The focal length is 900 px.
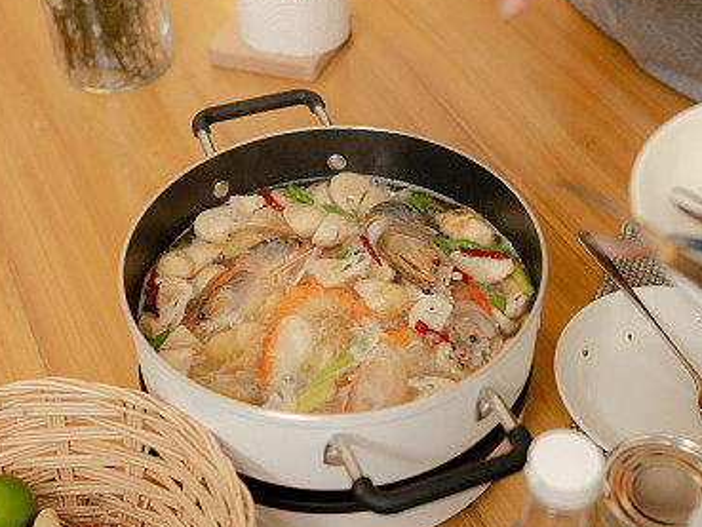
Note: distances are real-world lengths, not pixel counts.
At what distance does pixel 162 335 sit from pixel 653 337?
20.2 inches

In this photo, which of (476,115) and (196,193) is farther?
(476,115)

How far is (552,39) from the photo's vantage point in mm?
1468

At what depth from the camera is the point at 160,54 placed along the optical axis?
4.78 ft

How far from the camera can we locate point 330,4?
139 centimetres

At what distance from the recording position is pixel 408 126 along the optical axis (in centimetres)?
132

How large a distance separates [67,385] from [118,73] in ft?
2.50

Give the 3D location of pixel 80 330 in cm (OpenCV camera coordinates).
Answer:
(-32, 8, 109)

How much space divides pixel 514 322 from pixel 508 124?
0.52m

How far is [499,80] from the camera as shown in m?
1.39

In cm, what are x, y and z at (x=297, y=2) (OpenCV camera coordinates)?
(-8, -39, 137)

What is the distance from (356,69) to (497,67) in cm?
22

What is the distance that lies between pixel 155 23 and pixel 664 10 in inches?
30.9

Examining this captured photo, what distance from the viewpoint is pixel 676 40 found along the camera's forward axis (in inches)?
53.1

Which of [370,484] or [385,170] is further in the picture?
[385,170]

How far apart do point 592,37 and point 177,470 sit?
105 centimetres

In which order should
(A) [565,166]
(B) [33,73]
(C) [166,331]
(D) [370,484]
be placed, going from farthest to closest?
(B) [33,73] → (A) [565,166] → (C) [166,331] → (D) [370,484]

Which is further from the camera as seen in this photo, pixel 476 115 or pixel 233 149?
pixel 476 115

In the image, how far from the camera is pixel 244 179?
1.02m

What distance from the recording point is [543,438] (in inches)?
22.6

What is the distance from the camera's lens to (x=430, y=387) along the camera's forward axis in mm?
815

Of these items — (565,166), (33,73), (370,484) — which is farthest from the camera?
(33,73)

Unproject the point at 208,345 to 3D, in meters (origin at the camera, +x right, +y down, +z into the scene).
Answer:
(-0.14, 0.08, 0.89)
